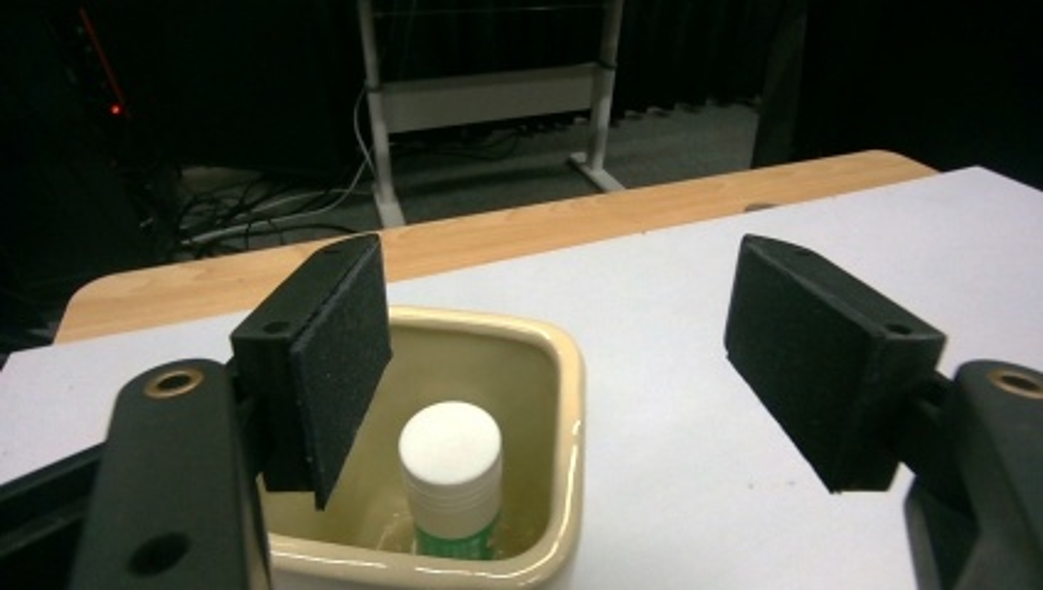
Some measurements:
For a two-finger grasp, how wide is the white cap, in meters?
about 0.023 m
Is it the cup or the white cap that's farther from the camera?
the cup
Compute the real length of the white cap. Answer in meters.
about 0.034 m
